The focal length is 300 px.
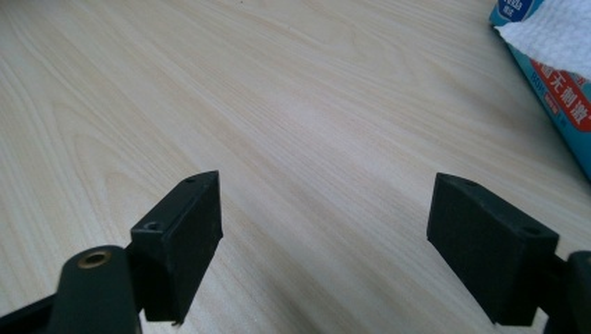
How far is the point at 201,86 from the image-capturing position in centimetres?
19.9

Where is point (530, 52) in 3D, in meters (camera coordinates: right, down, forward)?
(0.091, -0.045, 0.116)

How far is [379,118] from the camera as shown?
0.171 metres

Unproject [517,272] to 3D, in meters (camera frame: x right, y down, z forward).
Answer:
(0.048, 0.023, 0.065)

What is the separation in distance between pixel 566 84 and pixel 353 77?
10.5 cm

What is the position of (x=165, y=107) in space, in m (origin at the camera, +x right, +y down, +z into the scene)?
(-0.082, -0.037, 0.191)

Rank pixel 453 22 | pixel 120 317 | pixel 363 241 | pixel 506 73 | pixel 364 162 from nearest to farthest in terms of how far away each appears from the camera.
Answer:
pixel 120 317
pixel 363 241
pixel 364 162
pixel 506 73
pixel 453 22

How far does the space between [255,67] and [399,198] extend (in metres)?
0.128

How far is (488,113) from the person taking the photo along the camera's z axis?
0.544 ft

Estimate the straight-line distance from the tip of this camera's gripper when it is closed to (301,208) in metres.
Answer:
0.035

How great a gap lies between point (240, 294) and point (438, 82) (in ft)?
0.528

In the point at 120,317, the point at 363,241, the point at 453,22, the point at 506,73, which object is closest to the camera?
the point at 120,317

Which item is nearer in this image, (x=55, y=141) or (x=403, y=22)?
(x=55, y=141)

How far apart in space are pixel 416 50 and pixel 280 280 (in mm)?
169

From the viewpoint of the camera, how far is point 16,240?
0.486ft

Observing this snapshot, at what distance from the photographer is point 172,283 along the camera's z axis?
2.58 inches

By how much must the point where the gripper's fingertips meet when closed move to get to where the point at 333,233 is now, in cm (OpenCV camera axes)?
(0.9, 2.3, 2.4)

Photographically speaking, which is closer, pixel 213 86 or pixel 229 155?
pixel 229 155

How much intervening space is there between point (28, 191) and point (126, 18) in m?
0.168

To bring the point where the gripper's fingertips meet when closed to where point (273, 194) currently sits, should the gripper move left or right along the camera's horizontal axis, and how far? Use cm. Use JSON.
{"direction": "left", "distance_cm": 1.9}

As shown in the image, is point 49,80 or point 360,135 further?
point 49,80

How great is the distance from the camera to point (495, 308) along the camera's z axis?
0.231 ft

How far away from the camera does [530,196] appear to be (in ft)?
0.451

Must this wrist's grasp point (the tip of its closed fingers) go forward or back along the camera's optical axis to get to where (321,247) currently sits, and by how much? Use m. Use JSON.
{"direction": "forward", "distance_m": 0.021}

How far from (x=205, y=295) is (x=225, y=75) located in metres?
0.139

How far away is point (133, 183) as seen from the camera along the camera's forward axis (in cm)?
16.1

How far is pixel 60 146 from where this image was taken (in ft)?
0.592
